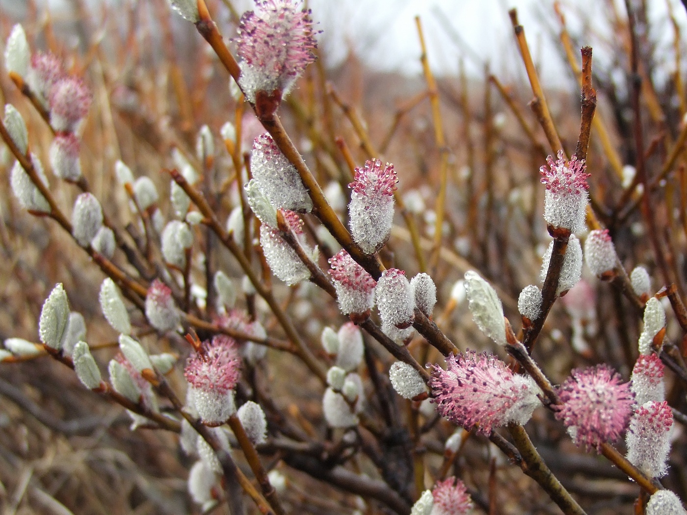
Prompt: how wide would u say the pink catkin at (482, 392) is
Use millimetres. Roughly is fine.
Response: 17

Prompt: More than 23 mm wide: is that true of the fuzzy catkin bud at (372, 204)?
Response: no

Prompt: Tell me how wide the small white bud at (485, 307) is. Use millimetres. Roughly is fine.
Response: 7

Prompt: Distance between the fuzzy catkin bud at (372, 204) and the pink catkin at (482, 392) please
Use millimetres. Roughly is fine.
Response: 48

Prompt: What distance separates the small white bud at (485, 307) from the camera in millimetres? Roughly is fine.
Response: 173

